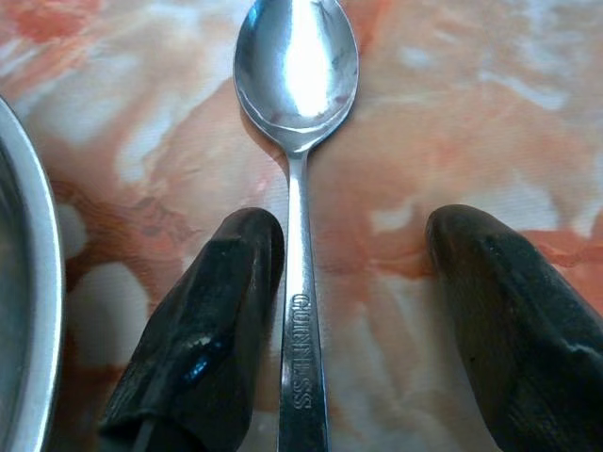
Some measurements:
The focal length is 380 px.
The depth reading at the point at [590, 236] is 10.3 cm.
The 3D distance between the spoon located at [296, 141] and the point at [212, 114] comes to 3.7 cm.
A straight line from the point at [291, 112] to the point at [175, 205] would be 4.3 cm long.
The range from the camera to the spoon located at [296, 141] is 10.3 cm.
